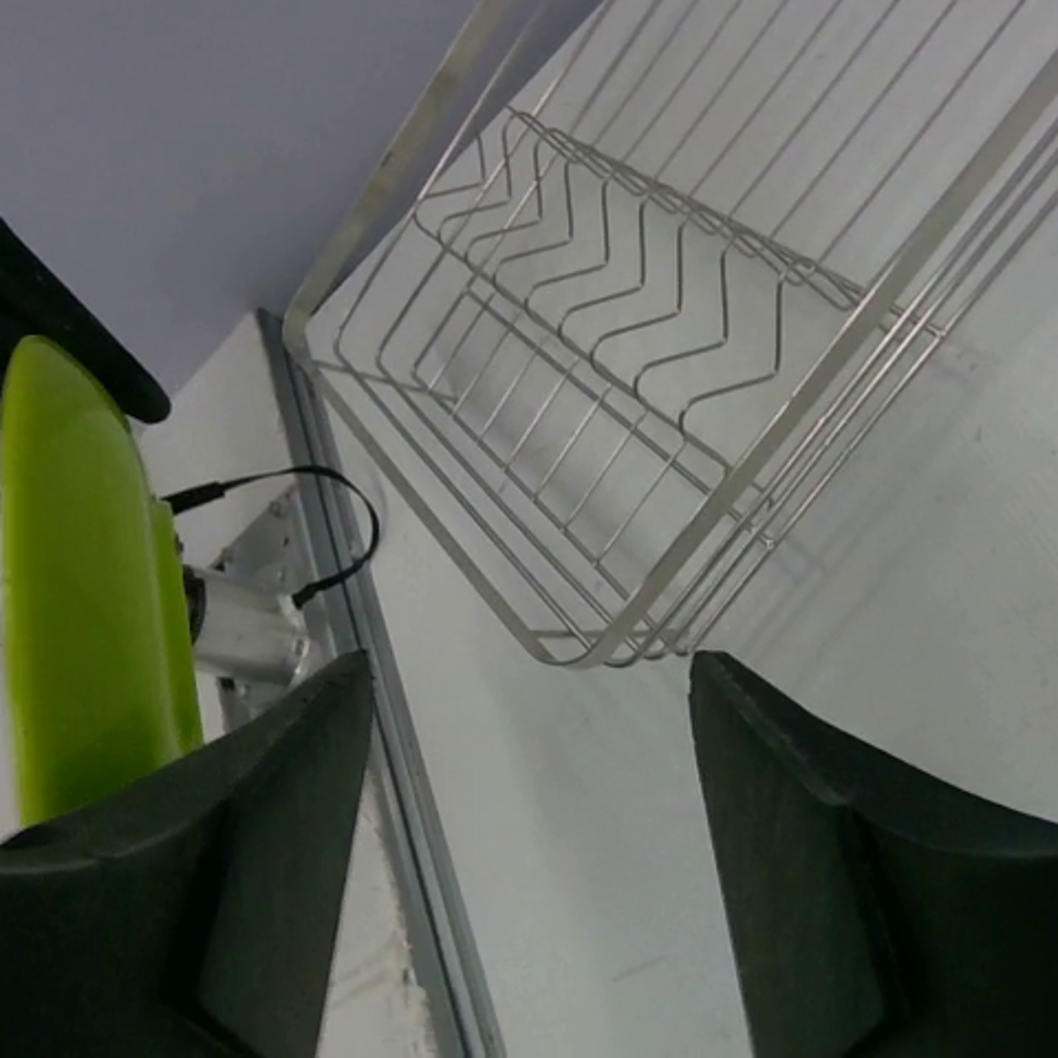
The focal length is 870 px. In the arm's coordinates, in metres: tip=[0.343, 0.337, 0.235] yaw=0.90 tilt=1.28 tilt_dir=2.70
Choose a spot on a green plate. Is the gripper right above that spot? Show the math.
Green plate: at (80, 574)
Where the gripper would land: (917, 771)
Offset right in the image ~ -0.013 m
Offset up in the image ~ 0.001 m
Image right, in the arm's axes = (cos(yaw), sin(yaw)) = (cos(0.90), sin(0.90)) = (0.622, 0.783)
Image up, in the arm's axes = (-sin(yaw), cos(yaw)) = (-0.783, 0.622)
Move = offset right * image right + offset up * image up = -0.013 * (0.622, 0.783) + 0.001 * (-0.783, 0.622) = (-0.009, -0.010) m
Goal = tip + move = (0.343, 0.337) + (-0.009, -0.010) = (0.334, 0.327) m
Distance to move = sqrt((-0.009)**2 + (-0.010)**2) = 0.013 m
Lined up (within 0.02 m)? 0.013 < 0.02, so yes
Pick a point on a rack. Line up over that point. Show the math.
Rack: at (708, 309)
Where the gripper would land: (917, 771)
Offset right in the image ~ -0.066 m
Offset up in the image ~ 0.235 m
Image right, in the arm's axes = (cos(yaw), sin(yaw)) = (cos(0.90), sin(0.90)) = (0.622, 0.783)
Image up, in the arm's axes = (-sin(yaw), cos(yaw)) = (-0.783, 0.622)
Move = offset right * image right + offset up * image up = -0.066 * (0.622, 0.783) + 0.235 * (-0.783, 0.622) = (-0.225, 0.094) m
Goal = tip + move = (0.343, 0.337) + (-0.225, 0.094) = (0.118, 0.431) m
Distance to move = sqrt((-0.225)**2 + 0.094**2) = 0.244 m
Lined up already (within 0.02 m)? 0.244 >= 0.02, so no
